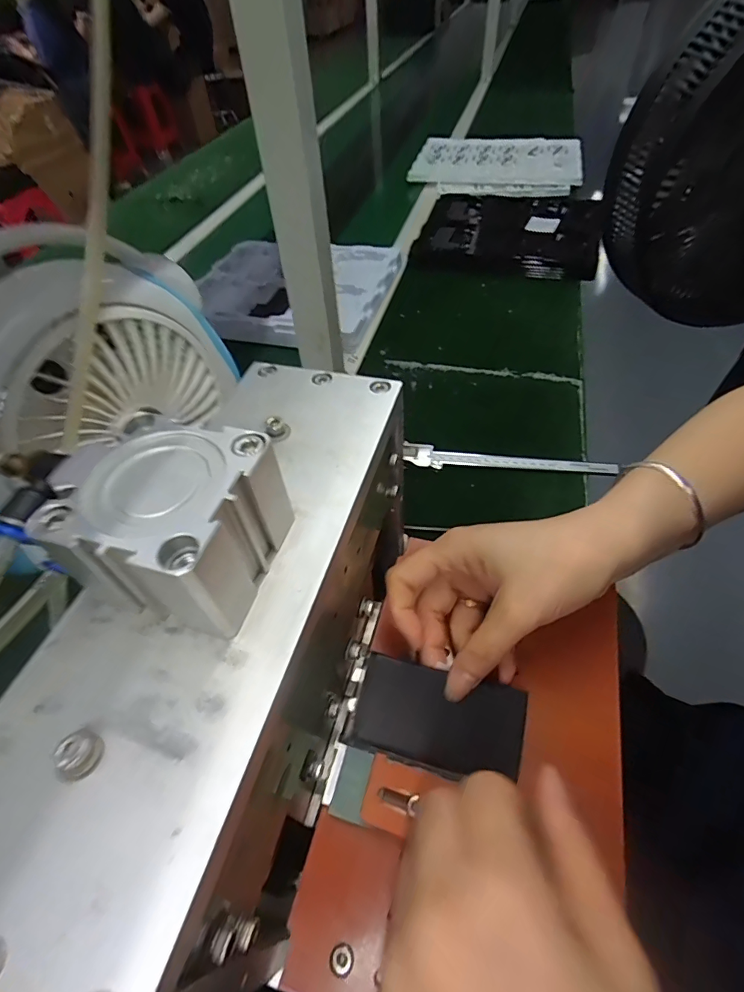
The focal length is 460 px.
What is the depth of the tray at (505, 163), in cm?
110.9
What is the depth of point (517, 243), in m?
0.873
